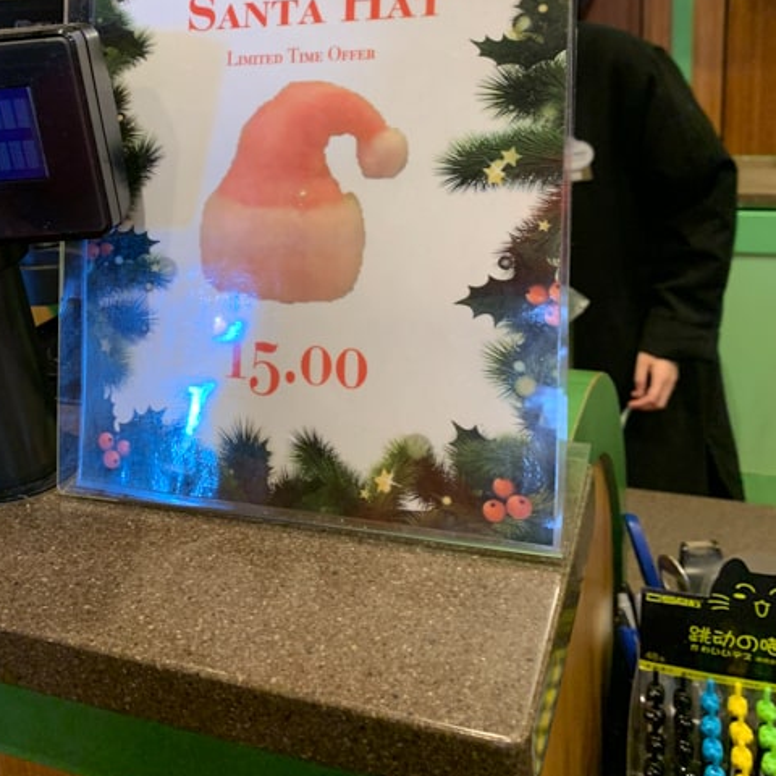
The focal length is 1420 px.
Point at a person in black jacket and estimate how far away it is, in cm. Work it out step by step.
Pixel: (653, 261)
Opposite edges: (621, 31), (683, 490)
Apparent size = √((683 − 621)² + (490 − 31)²) = 463 px
Physical size ≈ 72.0 cm
Distance from the camera = focal length × physical size / apparent size = 1420 × 72.0 / 463 = 220.8 cm
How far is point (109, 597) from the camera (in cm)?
104.9
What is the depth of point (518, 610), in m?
1.006
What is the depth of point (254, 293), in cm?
110.1
